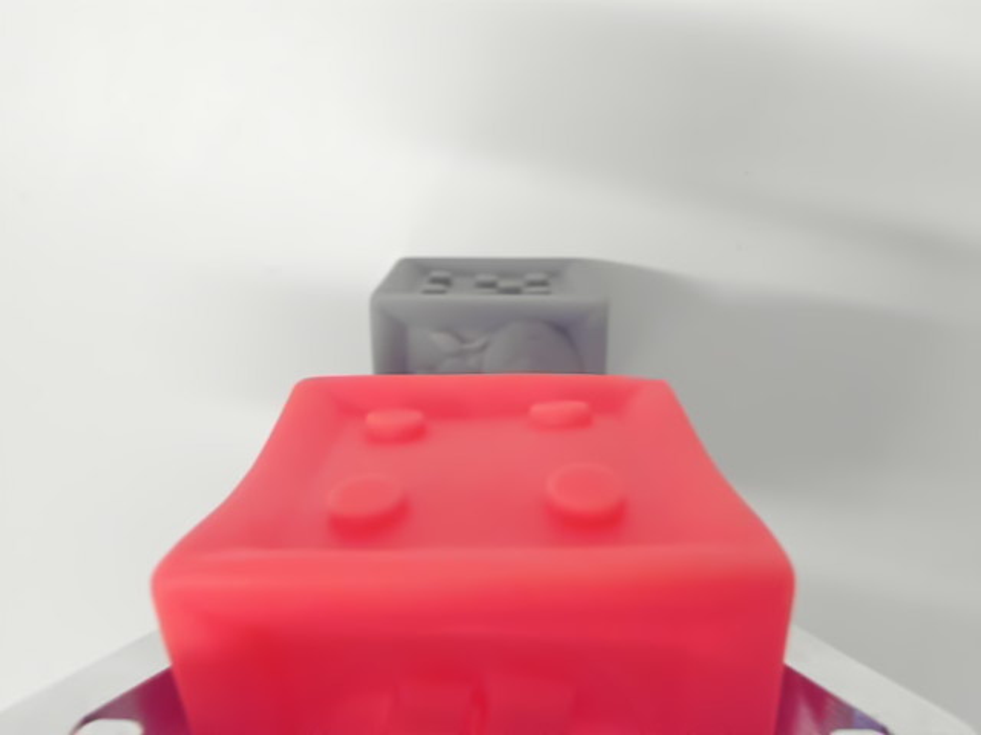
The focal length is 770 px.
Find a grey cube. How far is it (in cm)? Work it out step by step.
Pixel: (448, 314)
Edges: (371, 315), (606, 315)
Apparent size = 606 − 371 = 235 px
True size ≈ 5.1 cm
Distance = focal length × true size ÷ apparent size = 770 × 5.1 ÷ 235 = 16.7 cm
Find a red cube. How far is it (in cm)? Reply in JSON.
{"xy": [440, 590], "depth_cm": 6.7}
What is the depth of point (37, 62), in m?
0.20
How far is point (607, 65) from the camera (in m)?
0.20
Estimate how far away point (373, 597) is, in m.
0.07
